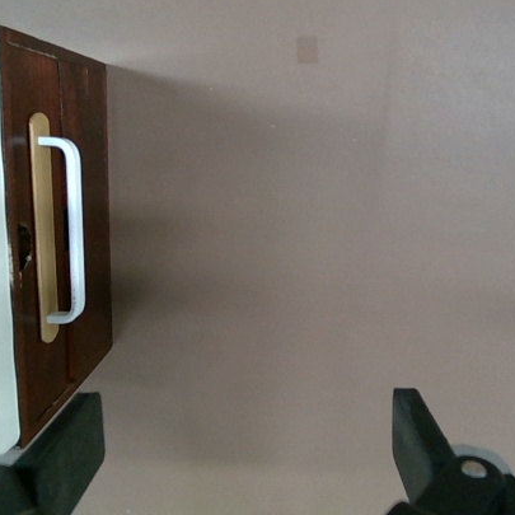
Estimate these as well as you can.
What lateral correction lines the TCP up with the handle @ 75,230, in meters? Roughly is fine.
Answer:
0.17m to the left.
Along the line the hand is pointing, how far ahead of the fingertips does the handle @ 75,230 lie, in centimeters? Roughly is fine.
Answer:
About 28cm.
